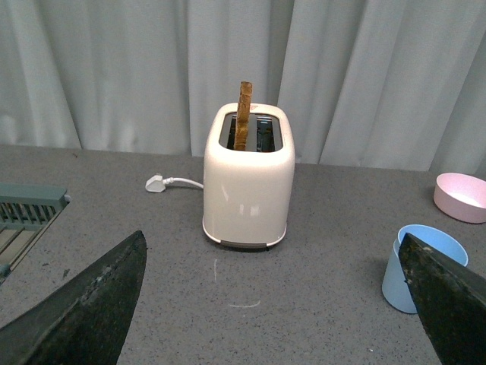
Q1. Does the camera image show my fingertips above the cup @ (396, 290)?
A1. yes

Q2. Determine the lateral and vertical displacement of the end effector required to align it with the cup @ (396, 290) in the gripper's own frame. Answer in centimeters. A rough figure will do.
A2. 19 centimeters right, 25 centimeters down

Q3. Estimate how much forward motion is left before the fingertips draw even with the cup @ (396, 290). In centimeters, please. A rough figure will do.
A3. 20 centimeters

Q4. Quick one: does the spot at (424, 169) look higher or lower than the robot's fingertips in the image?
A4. higher

